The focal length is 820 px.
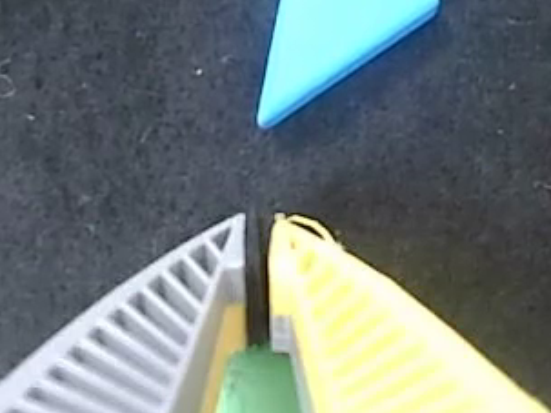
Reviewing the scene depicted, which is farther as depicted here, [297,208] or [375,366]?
[297,208]

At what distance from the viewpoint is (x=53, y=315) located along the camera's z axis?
0.456 ft

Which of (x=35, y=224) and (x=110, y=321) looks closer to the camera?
(x=110, y=321)

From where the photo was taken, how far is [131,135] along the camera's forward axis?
0.14m

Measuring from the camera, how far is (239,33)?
0.440 feet

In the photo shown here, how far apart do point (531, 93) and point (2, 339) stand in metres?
0.09

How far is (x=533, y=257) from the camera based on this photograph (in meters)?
0.13

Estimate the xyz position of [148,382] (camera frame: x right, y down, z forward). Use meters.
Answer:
(-0.014, 0.020, 0.097)

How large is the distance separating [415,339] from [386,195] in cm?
3.5

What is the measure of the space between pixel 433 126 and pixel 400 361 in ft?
0.15

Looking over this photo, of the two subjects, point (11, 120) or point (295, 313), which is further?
point (11, 120)

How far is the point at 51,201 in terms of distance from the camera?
5.45 inches

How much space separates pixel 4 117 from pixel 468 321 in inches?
3.25

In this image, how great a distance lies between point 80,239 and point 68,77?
0.03m

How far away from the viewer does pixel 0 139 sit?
13.9 centimetres

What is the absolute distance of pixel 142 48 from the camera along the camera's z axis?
13.6 centimetres

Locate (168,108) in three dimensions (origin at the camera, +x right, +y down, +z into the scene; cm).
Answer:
(-1.8, -1.6, 13.6)

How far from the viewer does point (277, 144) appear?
0.440ft

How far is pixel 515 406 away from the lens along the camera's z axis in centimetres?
9.1

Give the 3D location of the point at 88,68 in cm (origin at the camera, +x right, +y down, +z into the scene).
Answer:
(-3.1, -2.3, 13.7)
